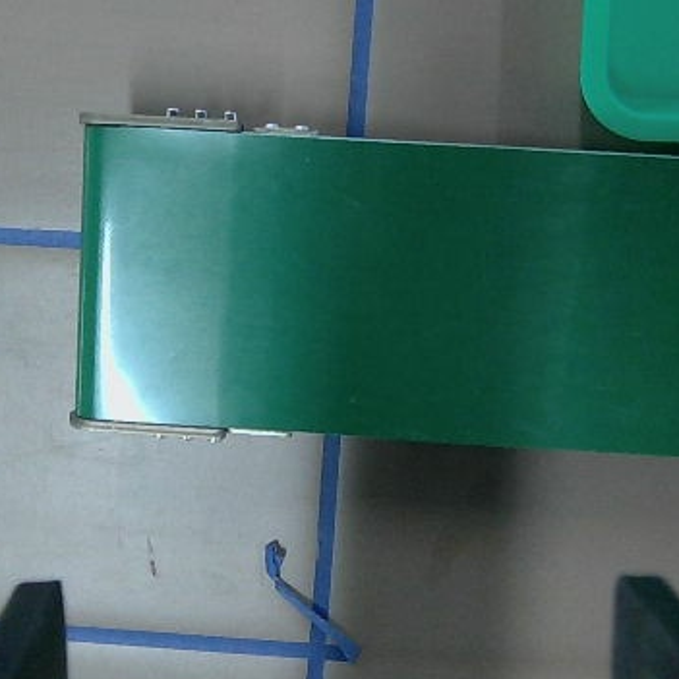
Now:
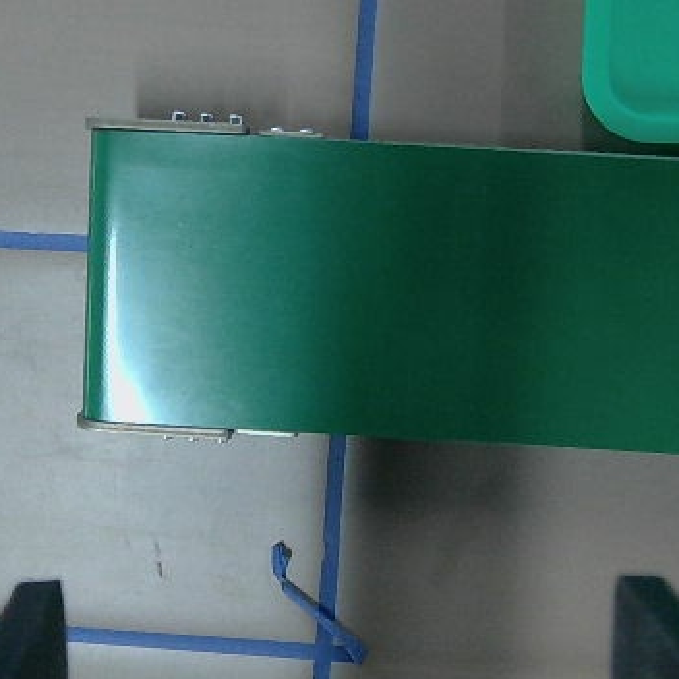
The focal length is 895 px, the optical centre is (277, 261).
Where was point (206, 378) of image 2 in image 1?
[199, 377]
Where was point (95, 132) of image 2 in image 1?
[88, 128]
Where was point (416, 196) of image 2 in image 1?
[412, 194]
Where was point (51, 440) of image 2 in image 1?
[44, 438]
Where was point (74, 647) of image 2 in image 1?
[71, 646]
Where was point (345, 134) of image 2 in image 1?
[341, 131]
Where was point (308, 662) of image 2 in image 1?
[302, 661]
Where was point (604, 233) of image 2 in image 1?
[601, 232]
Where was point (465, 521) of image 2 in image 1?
[460, 521]
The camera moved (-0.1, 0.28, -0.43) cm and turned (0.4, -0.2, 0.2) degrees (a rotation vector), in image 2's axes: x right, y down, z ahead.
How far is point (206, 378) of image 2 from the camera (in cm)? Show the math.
Match in image 1: (199, 377)
Lens distortion: small
Without the rotation = (199, 377) rotated by (-0.4, 0.2, -0.2) degrees = (202, 384)
Disparity in y = 384 − 378 = 6 px, too small to triangulate
Depth by eye ≈ 45.6 cm
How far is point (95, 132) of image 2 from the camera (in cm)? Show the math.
Match in image 1: (88, 128)
Lens distortion: small
Without the rotation = (88, 128) rotated by (-0.4, 0.2, -0.2) degrees = (91, 135)
Disparity in x = 91 − 95 = -4 px, too small to triangulate
Depth by eye ≈ 44.8 cm
